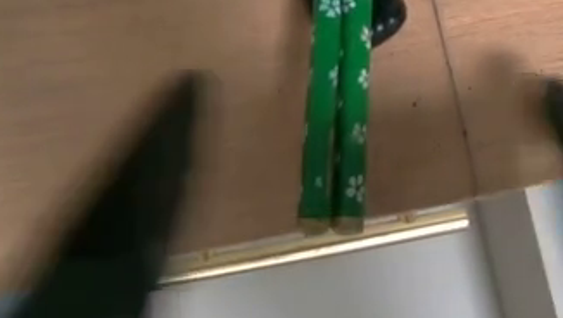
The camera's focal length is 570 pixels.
**For this image, determine the depth of the spot at pixel column 21, row 50. (in inches)**
Approx. 6.3 inches

**the spot at pixel column 562, row 47 or the spot at pixel column 496, row 284 nearer to camera**
The spot at pixel column 562, row 47

**Give me the depth of the spot at pixel column 439, row 120. (in inches)**
Approx. 5.9 inches

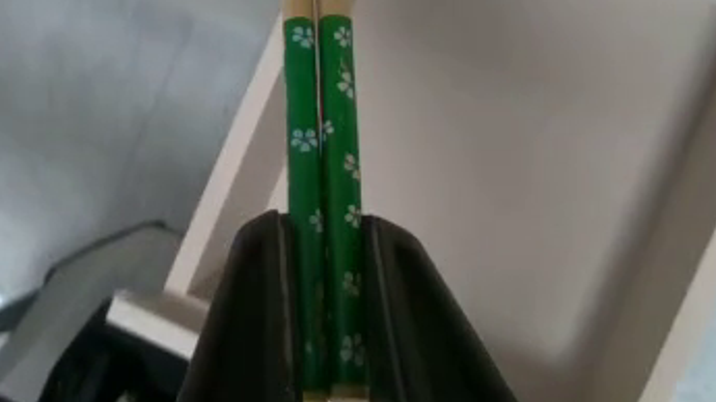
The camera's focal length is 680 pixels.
**For this image, determine the depth of the green-banded wooden chopsticks at column 316, row 112. (in inches)**
Approx. 5.6 inches

**the spot at pixel column 669, row 320 or the spot at pixel column 503, row 168 nearer to camera**
The spot at pixel column 669, row 320

**Give me the depth of the spot at pixel column 324, row 224. (in inches)**
Approx. 5.2 inches

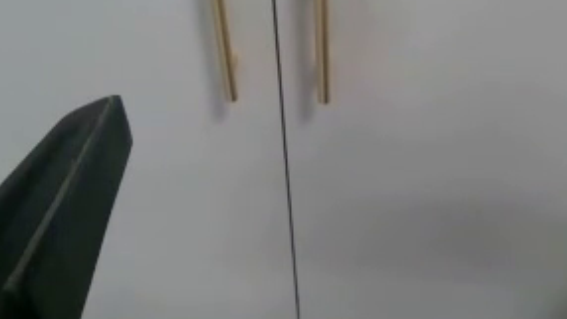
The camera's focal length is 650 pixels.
**For this image, determine the depth of the cabinet doors at column 286, row 135. (in inches)**
Approx. 24.4 inches

**the spot at pixel column 336, row 161 or the spot at pixel column 518, row 6 nearer to camera**
The spot at pixel column 518, row 6

**Give me the depth of the spot at pixel column 284, row 117. (in inches)**
Approx. 23.9 inches

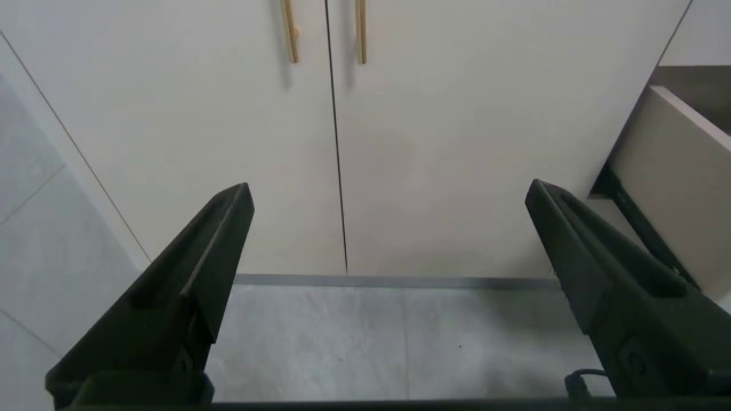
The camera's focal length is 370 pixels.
**For this image, determine the depth of the cabinet doors at column 342, row 114. (in inches)**
Approx. 20.0 inches

**Give me the depth of the spot at pixel column 305, row 147. (in inches)**
Approx. 21.5 inches

